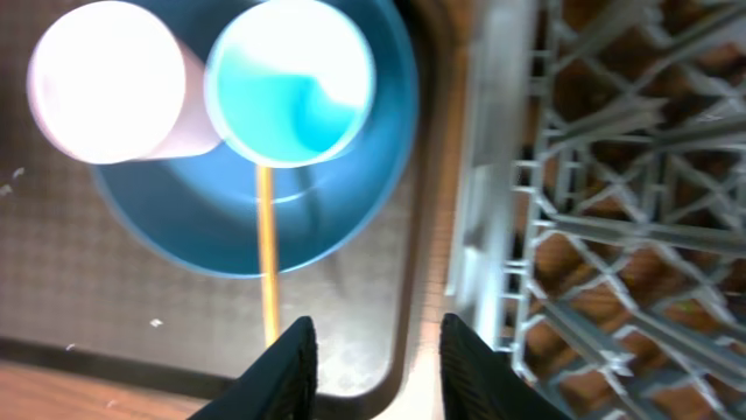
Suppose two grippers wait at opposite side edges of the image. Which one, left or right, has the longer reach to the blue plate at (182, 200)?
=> Right.
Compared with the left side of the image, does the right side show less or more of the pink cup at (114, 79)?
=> Less.
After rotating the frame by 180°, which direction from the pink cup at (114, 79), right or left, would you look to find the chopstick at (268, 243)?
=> Left.
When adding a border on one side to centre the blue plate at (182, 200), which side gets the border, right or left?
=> Left.
